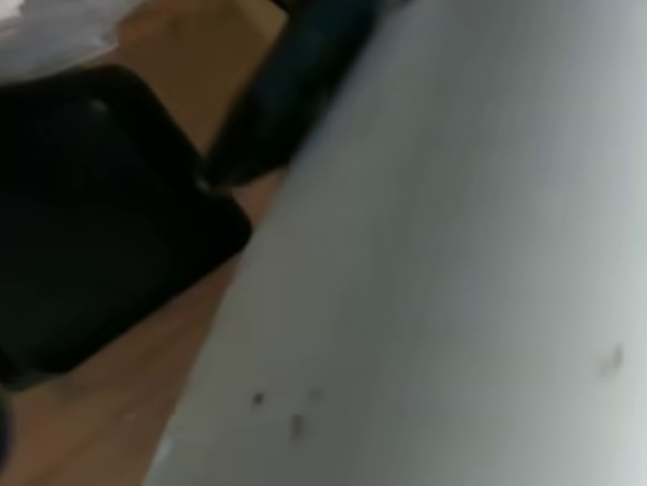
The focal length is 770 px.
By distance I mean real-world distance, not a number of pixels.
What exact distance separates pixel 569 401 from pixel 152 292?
59.9 centimetres

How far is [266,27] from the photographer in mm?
985

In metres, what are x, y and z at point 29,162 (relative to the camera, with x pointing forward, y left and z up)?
(0.616, 0.209, 0.059)

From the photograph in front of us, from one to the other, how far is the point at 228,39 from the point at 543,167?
88.6cm

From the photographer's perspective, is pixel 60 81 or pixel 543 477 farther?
pixel 60 81

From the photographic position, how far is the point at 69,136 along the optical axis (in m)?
0.661

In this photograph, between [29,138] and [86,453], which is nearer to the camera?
[86,453]

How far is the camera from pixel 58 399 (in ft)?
1.755

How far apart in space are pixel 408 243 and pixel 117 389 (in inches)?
20.88

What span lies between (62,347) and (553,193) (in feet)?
1.717

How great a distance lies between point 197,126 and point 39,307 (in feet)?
0.943

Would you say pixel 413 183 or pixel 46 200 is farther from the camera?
pixel 46 200

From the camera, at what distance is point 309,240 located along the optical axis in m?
0.080

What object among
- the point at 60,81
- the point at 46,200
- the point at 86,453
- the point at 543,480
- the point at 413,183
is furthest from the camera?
the point at 60,81

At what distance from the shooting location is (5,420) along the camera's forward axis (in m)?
0.492

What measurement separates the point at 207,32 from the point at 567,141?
0.862 m

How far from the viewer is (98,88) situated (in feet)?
2.295

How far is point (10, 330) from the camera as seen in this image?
1.736 ft

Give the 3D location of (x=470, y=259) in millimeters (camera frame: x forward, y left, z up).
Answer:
(67, -13, -1)

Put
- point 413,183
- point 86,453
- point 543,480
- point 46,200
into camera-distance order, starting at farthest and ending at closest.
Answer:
point 46,200
point 86,453
point 413,183
point 543,480

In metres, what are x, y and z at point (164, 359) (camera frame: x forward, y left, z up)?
(0.618, 0.115, -0.088)

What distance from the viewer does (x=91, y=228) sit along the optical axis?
0.626 metres

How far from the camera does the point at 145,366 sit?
601 millimetres
